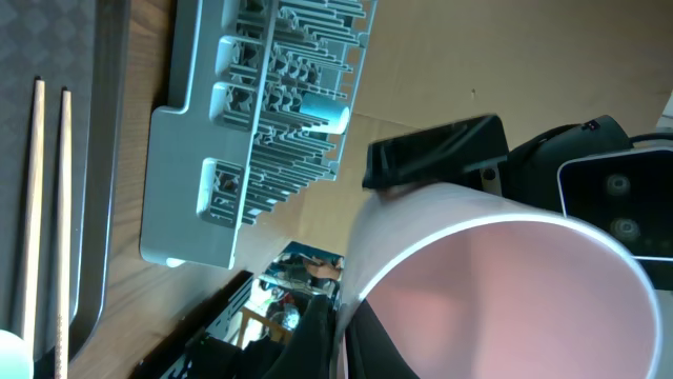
> Which one's nearer, the surface at (419, 41) or the surface at (286, 40)?
surface at (286, 40)
> What's the as-the-crow-flies distance from the surface at (45, 154) to the surface at (276, 215)? Give it in m. Round it.
0.56
> Quick sanity check: the surface at (224, 42) more than 0.2 metres out from the camera? Return a boolean.
true
> How far away from the viewer does the surface at (131, 101) sit? Give it in m. Round it.
0.29
> Report the point-to-point distance between the surface at (224, 42) and the surface at (286, 40). Give it in m. Round it.
0.26
> Range to the surface at (108, 113)? Give it in m. Round it.
0.26
> What's the z-distance of the surface at (45, 154) from the camera? Give it in m. Round it.
0.23
